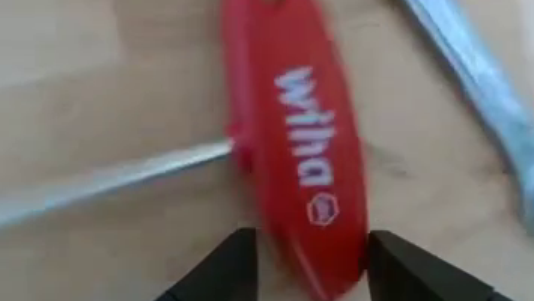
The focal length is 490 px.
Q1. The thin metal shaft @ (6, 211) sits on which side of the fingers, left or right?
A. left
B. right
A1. A. left

